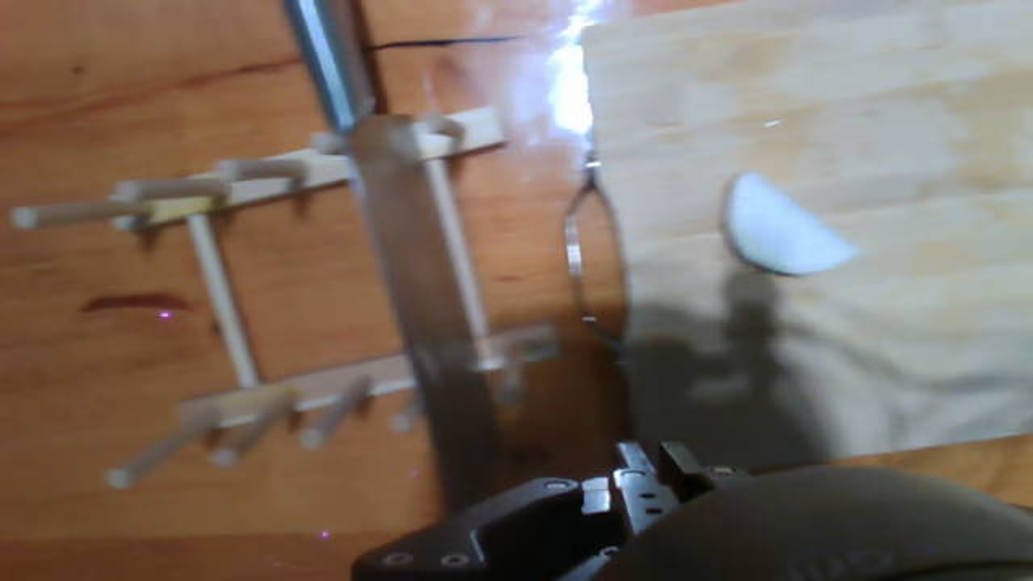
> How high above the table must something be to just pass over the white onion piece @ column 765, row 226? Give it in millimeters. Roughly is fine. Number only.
40
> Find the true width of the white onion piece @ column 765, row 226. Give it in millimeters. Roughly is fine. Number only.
34
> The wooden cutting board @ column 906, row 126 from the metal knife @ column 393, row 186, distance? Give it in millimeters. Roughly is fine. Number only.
258
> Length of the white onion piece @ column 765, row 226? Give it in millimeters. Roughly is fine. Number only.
58
